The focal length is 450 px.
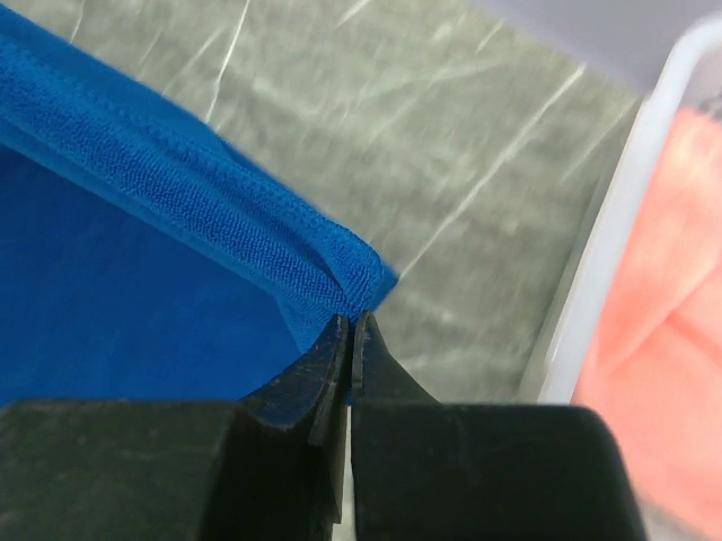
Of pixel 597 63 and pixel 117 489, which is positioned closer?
pixel 117 489

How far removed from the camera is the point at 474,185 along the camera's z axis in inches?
12.14

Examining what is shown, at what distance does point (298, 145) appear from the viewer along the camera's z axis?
0.975ft

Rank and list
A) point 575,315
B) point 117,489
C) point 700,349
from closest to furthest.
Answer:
point 117,489, point 575,315, point 700,349

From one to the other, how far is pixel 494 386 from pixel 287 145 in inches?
8.42

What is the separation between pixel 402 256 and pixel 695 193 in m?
0.169

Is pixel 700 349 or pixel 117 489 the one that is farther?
pixel 700 349

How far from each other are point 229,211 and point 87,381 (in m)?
0.192

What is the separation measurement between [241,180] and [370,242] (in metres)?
0.146

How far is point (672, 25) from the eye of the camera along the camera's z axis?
27.7 centimetres

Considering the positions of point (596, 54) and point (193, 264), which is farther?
point (596, 54)

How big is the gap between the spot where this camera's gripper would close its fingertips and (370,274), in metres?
0.018

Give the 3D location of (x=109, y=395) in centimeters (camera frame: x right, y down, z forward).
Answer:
(-16.3, 8.0, 27.5)

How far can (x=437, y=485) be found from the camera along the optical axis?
30mm

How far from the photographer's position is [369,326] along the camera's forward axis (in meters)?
0.127

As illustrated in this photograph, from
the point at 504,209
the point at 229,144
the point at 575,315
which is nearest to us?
the point at 575,315

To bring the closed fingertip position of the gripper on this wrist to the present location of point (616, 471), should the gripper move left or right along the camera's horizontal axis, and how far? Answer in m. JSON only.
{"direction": "right", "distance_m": 0.023}

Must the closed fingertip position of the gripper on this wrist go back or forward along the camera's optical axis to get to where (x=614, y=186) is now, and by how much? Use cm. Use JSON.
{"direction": "forward", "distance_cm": 5.8}

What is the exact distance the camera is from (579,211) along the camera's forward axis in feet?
1.035

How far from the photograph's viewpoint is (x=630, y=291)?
237 mm

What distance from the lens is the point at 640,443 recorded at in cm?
23.9

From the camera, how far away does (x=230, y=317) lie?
27.3 cm

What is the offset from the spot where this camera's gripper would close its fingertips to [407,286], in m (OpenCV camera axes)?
(0.031, -0.006, 0.149)

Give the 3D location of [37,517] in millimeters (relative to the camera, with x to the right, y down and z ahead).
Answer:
(-22, 17, 29)

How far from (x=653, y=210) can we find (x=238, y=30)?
0.281 metres

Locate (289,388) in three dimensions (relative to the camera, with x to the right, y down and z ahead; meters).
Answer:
(-0.015, 0.023, 0.084)

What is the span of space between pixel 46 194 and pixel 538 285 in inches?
12.74
